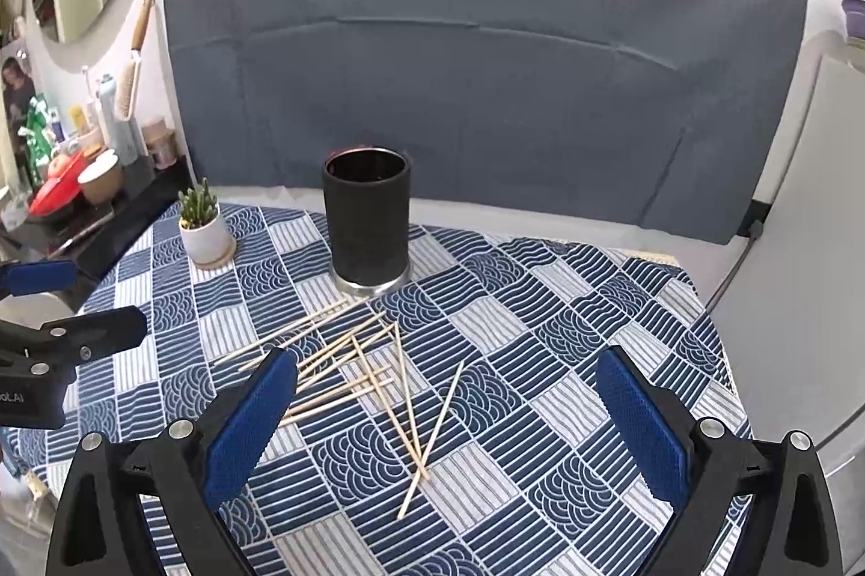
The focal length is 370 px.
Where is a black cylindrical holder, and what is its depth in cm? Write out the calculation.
Position in the image: (384, 257)
Edge pixels: (366, 146), (366, 294)
Size in pixels = 294 - 146 = 148 px
Actual size ≈ 19.2 cm
Distance from the camera = focal length * actual size / size in pixels = 370 * 19.2 / 148 = 48.0 cm
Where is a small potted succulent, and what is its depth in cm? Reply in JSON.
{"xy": [207, 239], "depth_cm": 46.0}
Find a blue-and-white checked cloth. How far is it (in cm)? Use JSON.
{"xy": [534, 507], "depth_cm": 27.6}
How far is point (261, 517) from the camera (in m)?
0.243
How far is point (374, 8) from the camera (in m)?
0.454
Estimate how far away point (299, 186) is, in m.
0.667
